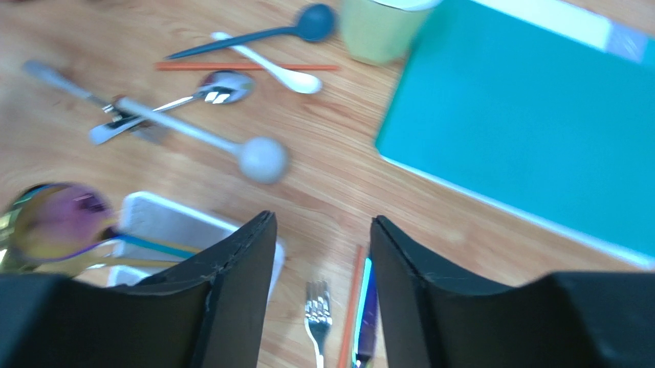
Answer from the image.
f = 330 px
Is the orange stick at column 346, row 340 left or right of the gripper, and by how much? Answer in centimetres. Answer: right: 2.3
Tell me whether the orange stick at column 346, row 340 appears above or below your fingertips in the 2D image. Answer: Below.
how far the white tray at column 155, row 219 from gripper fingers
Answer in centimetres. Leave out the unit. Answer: 11.5
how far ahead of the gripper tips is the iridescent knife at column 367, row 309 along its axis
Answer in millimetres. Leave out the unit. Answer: 26
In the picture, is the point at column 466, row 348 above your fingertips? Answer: No.
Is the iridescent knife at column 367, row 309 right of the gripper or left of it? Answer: right
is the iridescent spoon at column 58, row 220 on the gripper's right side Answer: No.
